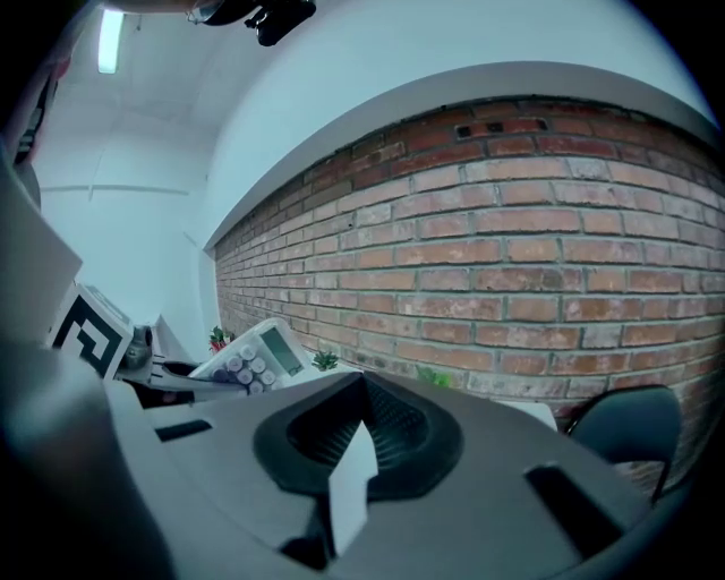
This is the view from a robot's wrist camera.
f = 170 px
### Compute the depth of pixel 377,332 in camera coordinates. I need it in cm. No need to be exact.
45 centimetres

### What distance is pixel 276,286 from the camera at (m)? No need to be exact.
0.73 metres

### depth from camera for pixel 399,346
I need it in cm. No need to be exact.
42 centimetres

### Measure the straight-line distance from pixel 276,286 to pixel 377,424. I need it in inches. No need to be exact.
30 inches

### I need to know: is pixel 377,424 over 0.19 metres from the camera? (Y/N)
N

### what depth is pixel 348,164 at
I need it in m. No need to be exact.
0.46 metres

